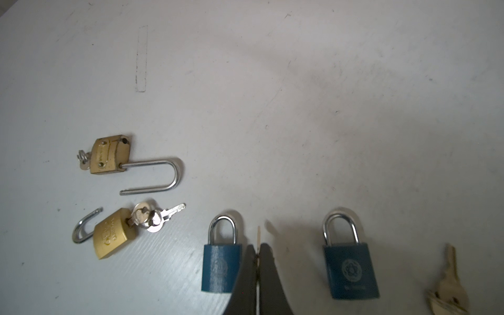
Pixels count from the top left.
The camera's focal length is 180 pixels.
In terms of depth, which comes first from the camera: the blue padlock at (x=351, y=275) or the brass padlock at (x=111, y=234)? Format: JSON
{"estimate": "blue padlock"}
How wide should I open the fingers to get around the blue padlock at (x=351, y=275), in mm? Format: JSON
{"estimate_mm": 24}
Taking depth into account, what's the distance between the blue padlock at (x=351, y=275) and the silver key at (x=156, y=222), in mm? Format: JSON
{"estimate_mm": 134}
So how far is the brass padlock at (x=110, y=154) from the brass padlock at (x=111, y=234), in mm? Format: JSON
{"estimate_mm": 60}
